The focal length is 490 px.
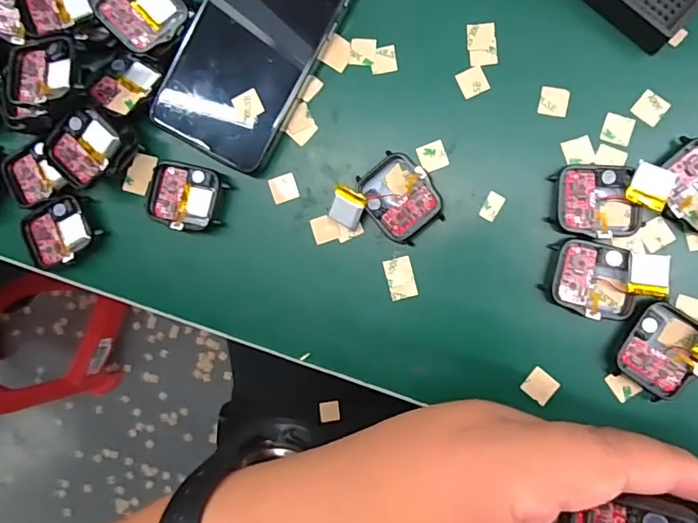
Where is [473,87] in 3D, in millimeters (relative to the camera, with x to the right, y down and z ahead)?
(71, -100, 263)

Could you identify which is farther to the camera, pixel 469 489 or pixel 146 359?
pixel 146 359

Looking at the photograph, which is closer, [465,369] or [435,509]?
[435,509]

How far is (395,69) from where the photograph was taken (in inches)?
10.80

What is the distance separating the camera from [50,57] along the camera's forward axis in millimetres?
285

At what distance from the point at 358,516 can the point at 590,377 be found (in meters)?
0.166

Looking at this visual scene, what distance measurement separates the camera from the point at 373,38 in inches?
10.87

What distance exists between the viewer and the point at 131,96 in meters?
0.297

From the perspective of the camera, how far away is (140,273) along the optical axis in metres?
0.321

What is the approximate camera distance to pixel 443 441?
0.509 ft

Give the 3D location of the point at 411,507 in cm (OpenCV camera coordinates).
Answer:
(1.8, 6.9, 14.4)

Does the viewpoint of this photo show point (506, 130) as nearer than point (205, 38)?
Yes

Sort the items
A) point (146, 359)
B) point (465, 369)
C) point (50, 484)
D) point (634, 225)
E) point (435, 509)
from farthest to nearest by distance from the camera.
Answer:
point (50, 484) → point (146, 359) → point (465, 369) → point (634, 225) → point (435, 509)

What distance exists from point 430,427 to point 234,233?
0.600 ft

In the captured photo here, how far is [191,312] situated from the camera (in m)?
0.313

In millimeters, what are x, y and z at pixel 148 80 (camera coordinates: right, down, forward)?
(-122, -112, 303)

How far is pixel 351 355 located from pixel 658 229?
0.600ft

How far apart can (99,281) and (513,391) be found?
10.04 inches

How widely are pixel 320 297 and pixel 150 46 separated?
177 mm

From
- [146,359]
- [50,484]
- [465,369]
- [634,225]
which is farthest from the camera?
[50,484]

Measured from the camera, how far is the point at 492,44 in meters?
0.259

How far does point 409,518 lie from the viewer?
143 millimetres

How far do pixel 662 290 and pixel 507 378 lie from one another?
0.092m
